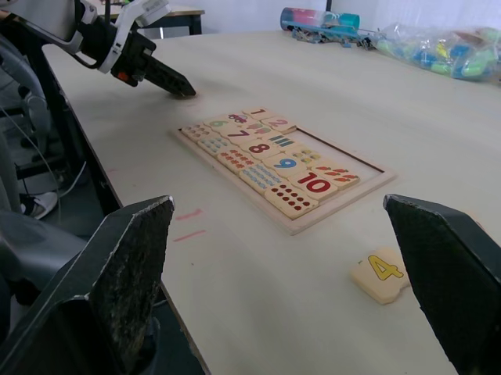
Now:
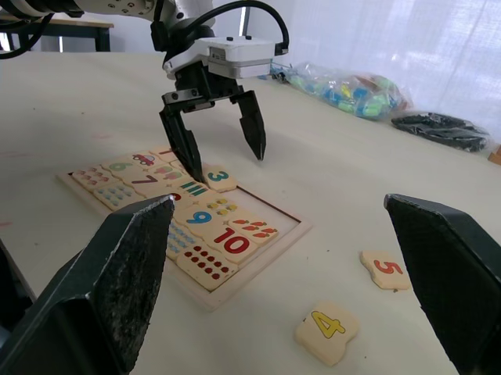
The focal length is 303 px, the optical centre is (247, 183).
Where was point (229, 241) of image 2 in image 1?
[311, 183]
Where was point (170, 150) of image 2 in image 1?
[260, 110]
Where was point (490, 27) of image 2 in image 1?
out of view
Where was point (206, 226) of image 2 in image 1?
[291, 170]
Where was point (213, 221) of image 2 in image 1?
[297, 166]
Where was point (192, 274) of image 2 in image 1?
[277, 205]
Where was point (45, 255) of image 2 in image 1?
[166, 185]
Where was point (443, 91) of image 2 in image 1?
out of view
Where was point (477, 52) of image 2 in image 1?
out of view
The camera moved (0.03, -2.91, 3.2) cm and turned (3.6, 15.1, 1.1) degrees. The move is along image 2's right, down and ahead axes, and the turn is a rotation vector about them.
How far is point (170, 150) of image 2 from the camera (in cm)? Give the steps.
Same point in image 1: (260, 110)
Lens distortion: small
With the camera's turn undone = (260, 110) rotated by (-3.6, -15.1, -1.1) degrees = (178, 129)
Disparity in y = 129 - 150 = -21 px
Pixels from centre = 129 - 183 = -54 px
Depth = (focal length * move down - pixels from centre * move ahead) / disparity = (303 * (-2.91) - (-54) * 3.2) / (-21) = (-881.73 - (-172.8)) / (-21) = -708.93 / (-21) = 33.8 cm
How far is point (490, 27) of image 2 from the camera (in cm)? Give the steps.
Same point in image 1: out of view, so can't triangulate
Estimated depth ~ 71.0 cm
